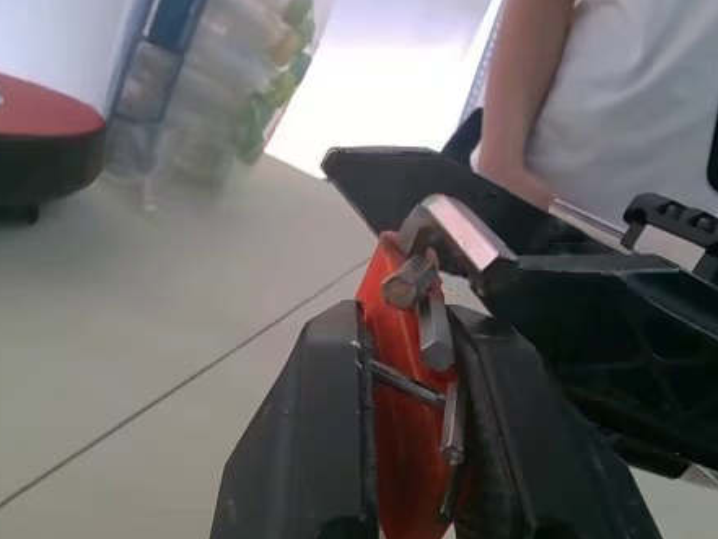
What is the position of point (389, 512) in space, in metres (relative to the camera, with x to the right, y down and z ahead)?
(0.004, 0.032, 0.083)

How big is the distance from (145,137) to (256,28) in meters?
0.133

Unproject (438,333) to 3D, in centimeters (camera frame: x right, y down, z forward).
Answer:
(1.0, 0.8, 8.1)

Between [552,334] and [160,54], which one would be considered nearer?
[552,334]

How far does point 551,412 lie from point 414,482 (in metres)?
0.021

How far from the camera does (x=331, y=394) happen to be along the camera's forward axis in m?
0.069

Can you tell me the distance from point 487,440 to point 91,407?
0.274 meters

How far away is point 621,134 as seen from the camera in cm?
73.8

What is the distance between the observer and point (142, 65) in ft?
1.712

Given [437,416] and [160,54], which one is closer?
[437,416]

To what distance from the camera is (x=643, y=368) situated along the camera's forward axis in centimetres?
9.7

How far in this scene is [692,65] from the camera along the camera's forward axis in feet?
2.238

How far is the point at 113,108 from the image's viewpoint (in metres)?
0.527

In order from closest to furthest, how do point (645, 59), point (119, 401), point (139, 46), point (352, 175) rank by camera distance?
point (352, 175) < point (119, 401) < point (139, 46) < point (645, 59)

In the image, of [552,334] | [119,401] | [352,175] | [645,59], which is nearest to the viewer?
[552,334]

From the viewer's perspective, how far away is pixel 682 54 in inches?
26.89

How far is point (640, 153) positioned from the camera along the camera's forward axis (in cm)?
73.4

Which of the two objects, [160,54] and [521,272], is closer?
[521,272]

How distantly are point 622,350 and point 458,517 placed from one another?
3.7 cm

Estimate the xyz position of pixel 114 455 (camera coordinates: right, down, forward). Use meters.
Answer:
(-0.107, 0.082, 0.277)

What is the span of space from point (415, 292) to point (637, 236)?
9.1 cm

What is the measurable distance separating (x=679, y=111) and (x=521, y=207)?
645 millimetres

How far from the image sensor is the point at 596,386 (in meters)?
0.098
